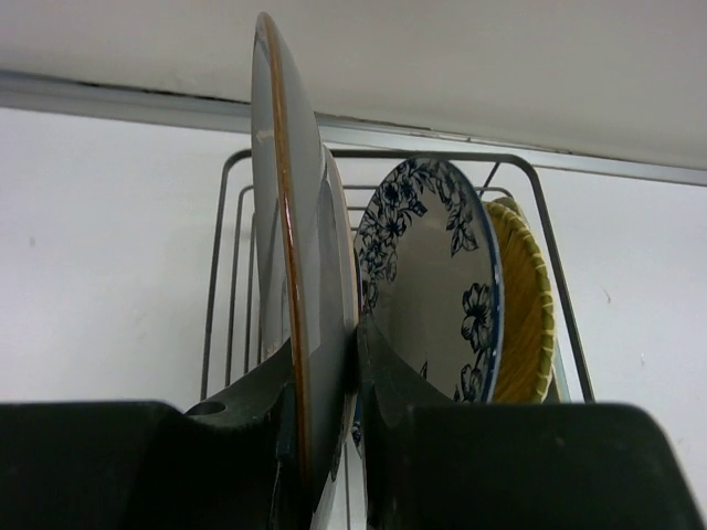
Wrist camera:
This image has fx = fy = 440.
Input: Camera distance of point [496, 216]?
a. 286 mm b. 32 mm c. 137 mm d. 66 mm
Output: a
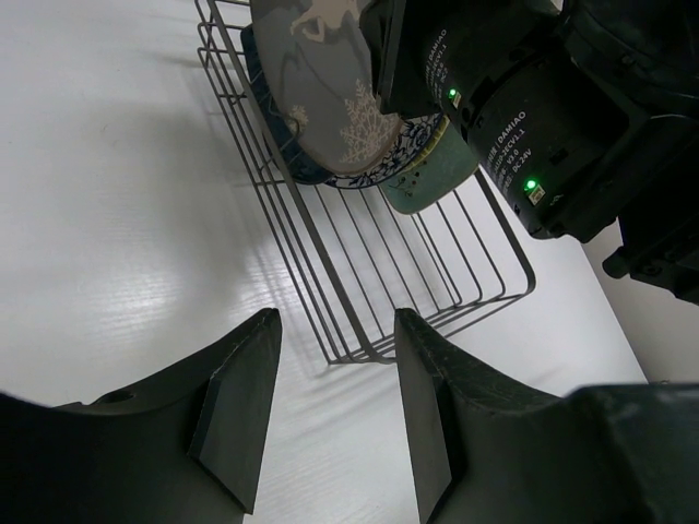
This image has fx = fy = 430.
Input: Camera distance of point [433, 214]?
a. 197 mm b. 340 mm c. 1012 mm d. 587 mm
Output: d
